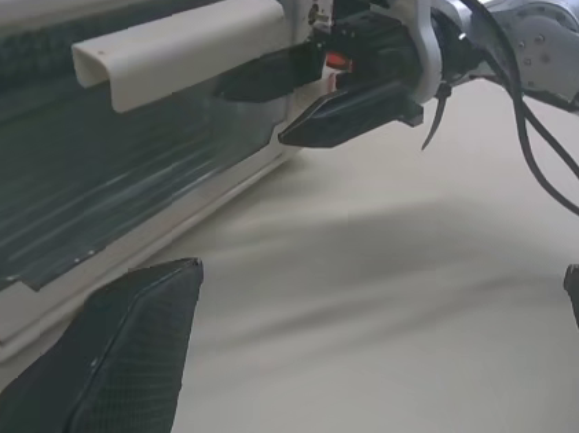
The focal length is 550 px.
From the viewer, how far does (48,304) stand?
0.287 meters

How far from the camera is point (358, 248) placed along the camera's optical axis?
0.374 meters

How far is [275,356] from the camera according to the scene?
298mm

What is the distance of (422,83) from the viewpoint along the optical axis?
0.998 ft

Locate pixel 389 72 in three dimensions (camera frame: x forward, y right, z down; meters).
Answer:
(0.299, 0.056, -0.080)

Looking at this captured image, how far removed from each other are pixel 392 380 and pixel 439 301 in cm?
7.1

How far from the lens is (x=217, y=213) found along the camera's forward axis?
0.390 m

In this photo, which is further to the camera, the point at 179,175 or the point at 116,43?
the point at 179,175

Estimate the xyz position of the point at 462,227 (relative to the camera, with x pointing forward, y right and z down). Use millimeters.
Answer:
(397, 130, 8)

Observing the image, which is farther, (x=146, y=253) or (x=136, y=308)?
(x=146, y=253)

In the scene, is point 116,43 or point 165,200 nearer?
point 116,43

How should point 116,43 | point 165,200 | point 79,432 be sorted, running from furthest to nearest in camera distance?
point 165,200 → point 116,43 → point 79,432

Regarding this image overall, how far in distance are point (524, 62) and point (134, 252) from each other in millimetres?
261

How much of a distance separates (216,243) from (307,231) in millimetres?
64

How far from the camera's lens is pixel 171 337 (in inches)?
3.38

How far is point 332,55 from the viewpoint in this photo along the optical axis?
0.323m

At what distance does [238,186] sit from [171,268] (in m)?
0.303

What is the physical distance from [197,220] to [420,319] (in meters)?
0.159

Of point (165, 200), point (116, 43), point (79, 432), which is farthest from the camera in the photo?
point (165, 200)

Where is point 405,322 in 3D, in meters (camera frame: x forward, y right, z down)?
(0.322, 0.070, 0.064)

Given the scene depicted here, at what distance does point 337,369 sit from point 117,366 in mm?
240

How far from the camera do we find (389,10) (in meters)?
0.295

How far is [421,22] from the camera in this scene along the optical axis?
0.293 m
